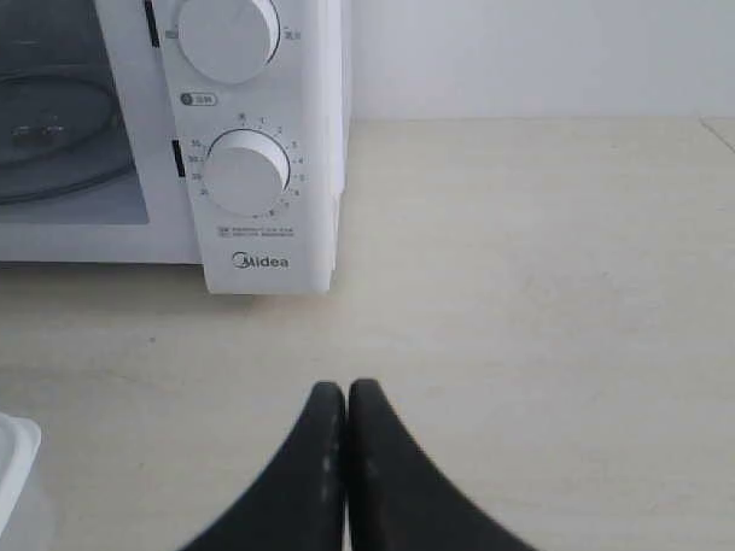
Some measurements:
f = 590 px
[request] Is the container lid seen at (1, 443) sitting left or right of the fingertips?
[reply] Left
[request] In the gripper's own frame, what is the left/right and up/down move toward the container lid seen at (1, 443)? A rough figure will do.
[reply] 15 cm left and 9 cm down
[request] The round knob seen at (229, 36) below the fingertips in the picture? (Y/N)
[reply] N
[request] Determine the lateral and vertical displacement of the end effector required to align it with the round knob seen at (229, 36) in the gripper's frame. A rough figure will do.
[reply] 5 cm left and 7 cm up
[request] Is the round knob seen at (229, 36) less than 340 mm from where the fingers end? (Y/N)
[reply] Y
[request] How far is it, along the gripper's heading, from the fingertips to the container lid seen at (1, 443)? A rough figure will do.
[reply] 12 cm
